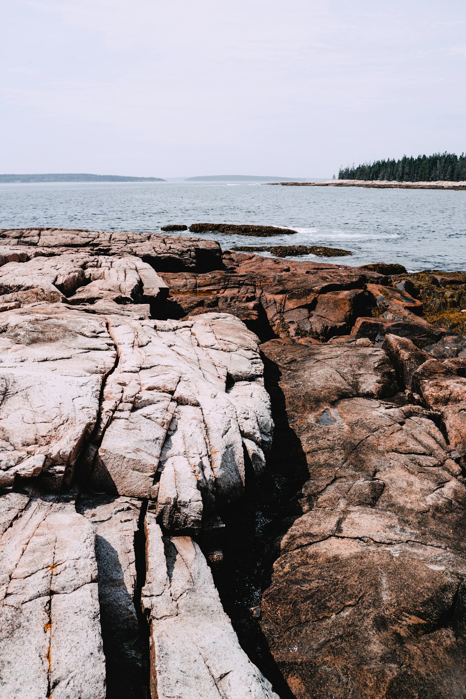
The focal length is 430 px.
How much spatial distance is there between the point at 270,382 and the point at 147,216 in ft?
183

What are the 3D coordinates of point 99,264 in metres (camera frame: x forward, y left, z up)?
(17.42, 5.42, 3.45)

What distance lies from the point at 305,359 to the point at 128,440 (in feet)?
24.7

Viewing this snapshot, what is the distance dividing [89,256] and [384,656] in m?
17.5

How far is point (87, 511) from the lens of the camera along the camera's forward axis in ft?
18.7

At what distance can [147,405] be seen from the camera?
23.8 ft

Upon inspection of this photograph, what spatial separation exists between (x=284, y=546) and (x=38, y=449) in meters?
3.95

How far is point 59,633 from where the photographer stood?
3.89 meters

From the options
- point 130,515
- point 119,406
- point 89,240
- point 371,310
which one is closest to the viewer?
point 130,515

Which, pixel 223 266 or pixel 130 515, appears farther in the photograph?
pixel 223 266

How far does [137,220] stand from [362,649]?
55860mm

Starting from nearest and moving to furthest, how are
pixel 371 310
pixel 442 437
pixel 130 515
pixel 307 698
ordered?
pixel 307 698, pixel 130 515, pixel 442 437, pixel 371 310

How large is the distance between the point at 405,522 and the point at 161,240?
24084 mm

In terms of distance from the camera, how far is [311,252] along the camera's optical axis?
35625 mm

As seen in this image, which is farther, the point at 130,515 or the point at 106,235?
the point at 106,235

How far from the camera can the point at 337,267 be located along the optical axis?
26.6 m

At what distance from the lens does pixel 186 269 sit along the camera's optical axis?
961 inches

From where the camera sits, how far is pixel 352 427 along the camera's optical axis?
9.50m

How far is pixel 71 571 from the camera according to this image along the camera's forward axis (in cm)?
441

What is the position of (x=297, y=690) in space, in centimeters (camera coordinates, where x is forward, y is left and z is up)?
(490, -74, -391)

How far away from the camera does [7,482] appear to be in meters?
5.29

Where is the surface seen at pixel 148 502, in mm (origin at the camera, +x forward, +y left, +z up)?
(6043, 1196, -2164)

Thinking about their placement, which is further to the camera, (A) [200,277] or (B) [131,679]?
(A) [200,277]
